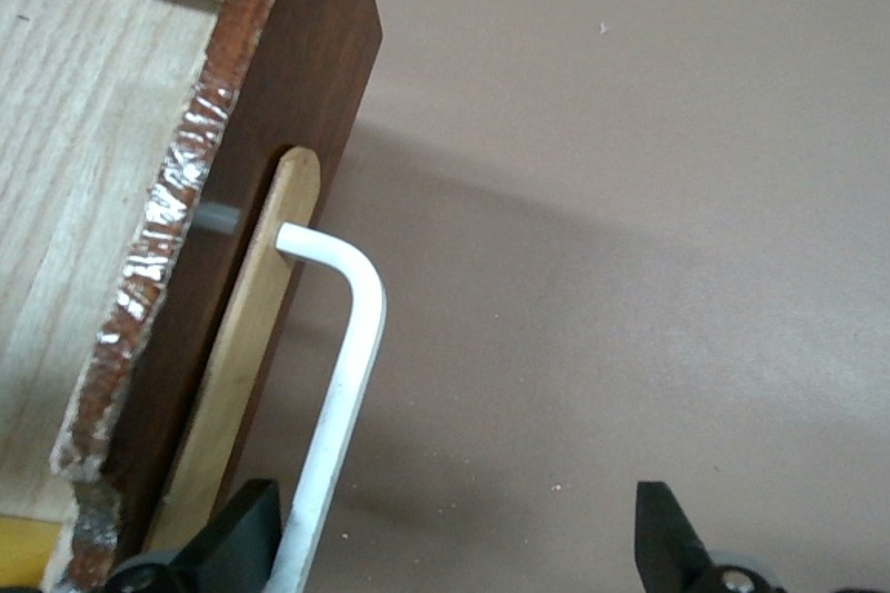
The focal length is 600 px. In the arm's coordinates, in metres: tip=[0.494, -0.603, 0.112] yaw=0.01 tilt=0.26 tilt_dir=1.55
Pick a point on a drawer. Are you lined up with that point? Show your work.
Drawer: pixel (182, 45)
Spot straight below the gripper: (476, 461)
Gap right in the image ≈ -0.106 m
Gap up in the image ≈ 0.164 m
Image right, in the arm's axes = (cos(yaw), sin(yaw)) = (cos(0.01), sin(0.01)) = (1.000, 0.010)
Image up, in the arm's axes = (-sin(yaw), cos(yaw)) = (-0.010, 1.000)
Move = gap right * image right + gap up * image up = -0.106 * (1.000, 0.010) + 0.164 * (-0.010, 1.000) = (-0.108, 0.163) m
New position = tip + move = (0.494, -0.603) + (-0.108, 0.163) = (0.386, -0.440) m
Distance to move = sqrt((-0.108)^2 + 0.163^2) = 0.196 m
Lined up (within 0.02 m)? 0.196 >= 0.02, so no
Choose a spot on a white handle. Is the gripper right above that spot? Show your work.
White handle: pixel (310, 245)
Spot straight below the gripper: (476, 461)
Gap right in the image ≈ -0.035 m
Gap up in the image ≈ 0.069 m
Image right, in the arm's axes = (cos(yaw), sin(yaw)) = (cos(0.01), sin(0.01)) = (1.000, 0.010)
Image up, in the arm's axes = (-sin(yaw), cos(yaw)) = (-0.010, 1.000)
Move = gap right * image right + gap up * image up = -0.035 * (1.000, 0.010) + 0.069 * (-0.010, 1.000) = (-0.036, 0.069) m
New position = tip + move = (0.494, -0.603) + (-0.036, 0.069) = (0.458, -0.534) m
Distance to move = sqrt((-0.036)^2 + 0.069^2) = 0.078 m
Lined up (within 0.02 m)? 0.078 >= 0.02, so no
